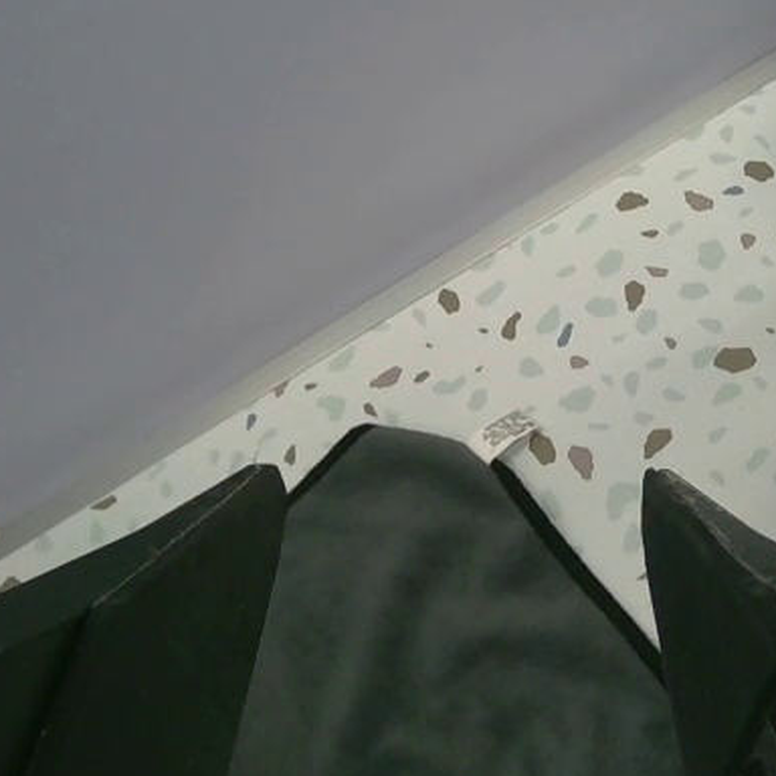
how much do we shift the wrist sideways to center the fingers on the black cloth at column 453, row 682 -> Left 1.5 centimetres.
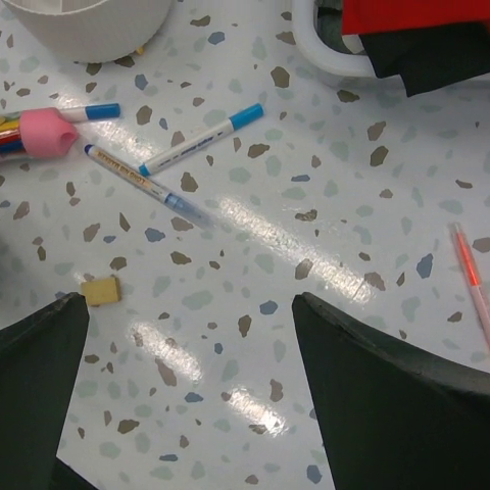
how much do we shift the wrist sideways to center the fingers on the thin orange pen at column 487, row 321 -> Right 24.6 centimetres.
